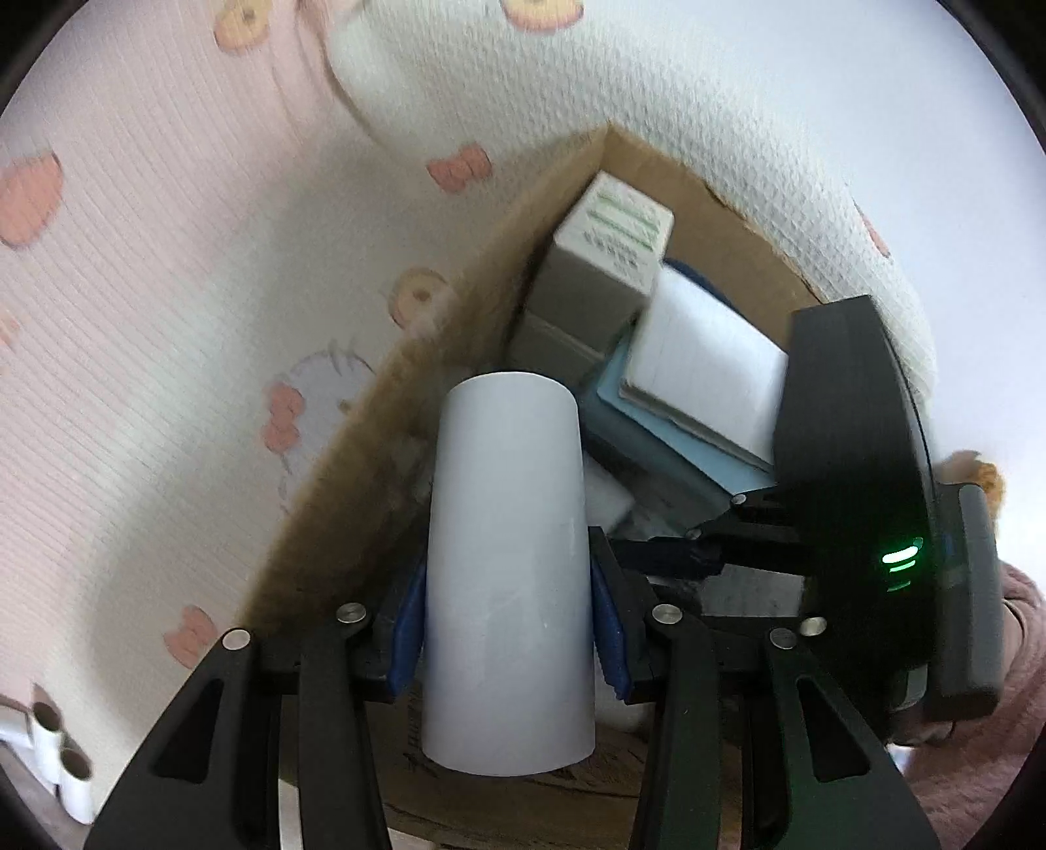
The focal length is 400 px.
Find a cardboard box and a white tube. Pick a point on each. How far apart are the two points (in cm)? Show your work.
Cardboard box: at (597, 276), depth: about 15.5 cm
White tube: at (506, 707), depth: about 7.6 cm
Offset in the image plane: about 13.2 cm
Depth offset = 15.5 - 7.6 = 7.9 cm
Straight-line distance = sqrt(offset in the image plane^2 + depth offset^2) = sqrt(13.2^2 + 7.9^2) = 15.4 cm
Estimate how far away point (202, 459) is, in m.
0.225
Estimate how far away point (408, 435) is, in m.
0.128
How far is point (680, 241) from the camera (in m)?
0.200
